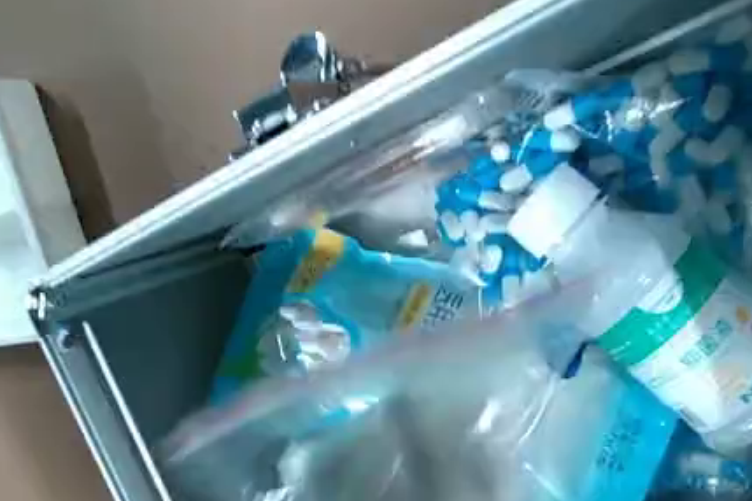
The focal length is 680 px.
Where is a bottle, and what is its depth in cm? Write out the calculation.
Location: (675, 317)
Edges: (613, 360), (707, 250)
Size in pixels = sqrt((707 - 613)^2 + (360 - 250)^2) = 145 px
Real size ≈ 4.2 cm
Distance = focal length * real size / size in pixels = 680 * 4.2 / 145 = 19.7 cm
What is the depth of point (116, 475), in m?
0.241
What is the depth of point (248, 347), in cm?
28.0
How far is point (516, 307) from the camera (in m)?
0.215
